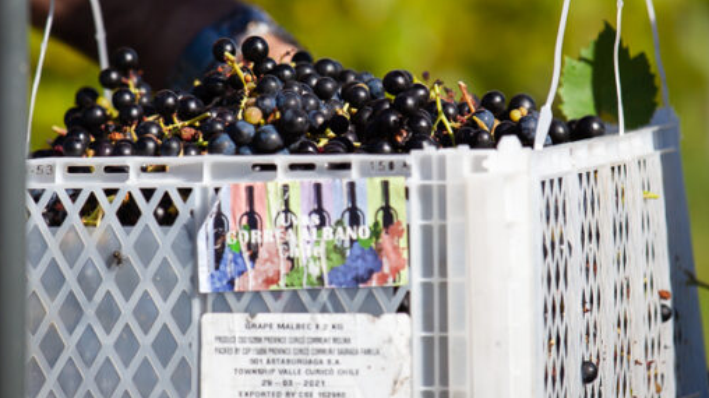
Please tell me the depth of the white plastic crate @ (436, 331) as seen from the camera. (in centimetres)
That's 124.2 cm.
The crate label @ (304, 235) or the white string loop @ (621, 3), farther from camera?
The white string loop sits farther back.
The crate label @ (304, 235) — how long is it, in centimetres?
11.1 cm, roughly.
